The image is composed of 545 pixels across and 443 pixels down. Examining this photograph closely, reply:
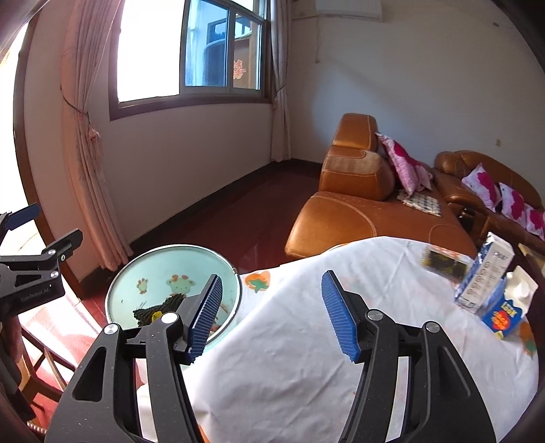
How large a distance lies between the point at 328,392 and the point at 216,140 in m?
1.756

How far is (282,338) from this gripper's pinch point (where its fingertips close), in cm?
12.2

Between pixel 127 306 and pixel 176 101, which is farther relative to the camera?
pixel 176 101

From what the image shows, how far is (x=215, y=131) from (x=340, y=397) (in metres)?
1.757

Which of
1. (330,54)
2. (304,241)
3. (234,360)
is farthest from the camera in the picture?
(330,54)

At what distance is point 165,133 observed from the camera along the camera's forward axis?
114.1 cm

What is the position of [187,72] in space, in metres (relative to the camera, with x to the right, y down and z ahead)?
(-0.603, -1.111, 1.158)

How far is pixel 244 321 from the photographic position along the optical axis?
8.97 inches

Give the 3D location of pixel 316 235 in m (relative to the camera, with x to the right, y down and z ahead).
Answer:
(0.196, 0.050, 0.859)

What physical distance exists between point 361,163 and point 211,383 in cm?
119.9

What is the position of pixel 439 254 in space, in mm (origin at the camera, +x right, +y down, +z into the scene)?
(324, 58, 301)

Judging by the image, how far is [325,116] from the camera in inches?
89.63

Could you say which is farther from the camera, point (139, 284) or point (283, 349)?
point (139, 284)

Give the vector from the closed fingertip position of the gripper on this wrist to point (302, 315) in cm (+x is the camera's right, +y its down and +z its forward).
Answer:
(3.9, 7.5, 11.0)

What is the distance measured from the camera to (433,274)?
0.291m

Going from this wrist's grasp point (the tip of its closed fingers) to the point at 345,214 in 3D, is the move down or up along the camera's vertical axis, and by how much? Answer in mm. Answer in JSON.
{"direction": "up", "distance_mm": 81}

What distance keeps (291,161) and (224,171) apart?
3.720ft

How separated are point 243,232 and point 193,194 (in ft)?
1.638

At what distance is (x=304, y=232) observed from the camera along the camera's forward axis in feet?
2.886

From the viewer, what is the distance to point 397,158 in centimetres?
117.2

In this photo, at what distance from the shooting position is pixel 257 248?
1.364 metres

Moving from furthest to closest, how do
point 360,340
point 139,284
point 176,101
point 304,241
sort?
1. point 176,101
2. point 304,241
3. point 139,284
4. point 360,340

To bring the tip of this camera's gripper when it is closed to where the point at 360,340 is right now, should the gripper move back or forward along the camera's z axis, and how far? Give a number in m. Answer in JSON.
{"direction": "back", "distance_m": 0.063}

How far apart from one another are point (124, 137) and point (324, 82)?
2.239m

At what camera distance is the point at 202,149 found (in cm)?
149.9

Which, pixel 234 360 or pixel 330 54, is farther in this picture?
pixel 330 54

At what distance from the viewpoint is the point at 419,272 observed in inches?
11.63
